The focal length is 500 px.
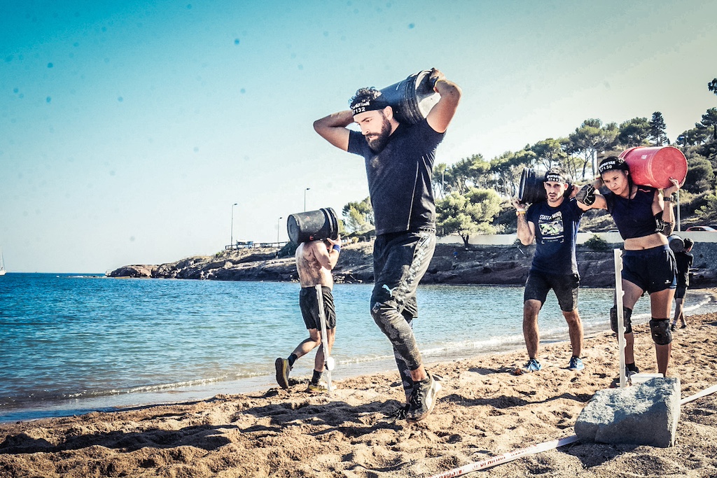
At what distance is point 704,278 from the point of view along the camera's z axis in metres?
32.0

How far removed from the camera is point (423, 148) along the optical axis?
3379 millimetres

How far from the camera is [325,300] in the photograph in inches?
219

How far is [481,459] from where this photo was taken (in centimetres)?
280

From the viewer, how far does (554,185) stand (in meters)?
5.37

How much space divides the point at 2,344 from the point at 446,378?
1141cm

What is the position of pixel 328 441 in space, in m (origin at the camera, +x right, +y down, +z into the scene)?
(-0.20, 1.37, 3.36)

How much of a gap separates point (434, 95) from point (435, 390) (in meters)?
2.05

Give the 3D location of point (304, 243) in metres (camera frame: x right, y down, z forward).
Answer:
(-0.62, 0.06, 5.76)

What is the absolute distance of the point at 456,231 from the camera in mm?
57844

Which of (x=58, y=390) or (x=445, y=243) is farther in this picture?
(x=445, y=243)

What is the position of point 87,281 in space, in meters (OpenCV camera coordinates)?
(-43.12, 6.79, 79.06)

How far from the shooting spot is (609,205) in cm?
464

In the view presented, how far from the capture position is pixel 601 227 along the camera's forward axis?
175 feet

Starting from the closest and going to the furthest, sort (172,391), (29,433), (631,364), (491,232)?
(29,433), (631,364), (172,391), (491,232)

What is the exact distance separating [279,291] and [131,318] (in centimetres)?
2287

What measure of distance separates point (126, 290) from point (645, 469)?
48.2 meters

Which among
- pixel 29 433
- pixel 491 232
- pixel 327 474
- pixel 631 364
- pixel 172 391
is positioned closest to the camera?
pixel 327 474

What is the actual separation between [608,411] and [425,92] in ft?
7.47

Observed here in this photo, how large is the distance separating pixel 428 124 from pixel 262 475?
237 cm

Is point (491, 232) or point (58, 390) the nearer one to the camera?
point (58, 390)

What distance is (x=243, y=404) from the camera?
15.5 ft

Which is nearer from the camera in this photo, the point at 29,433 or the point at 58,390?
the point at 29,433
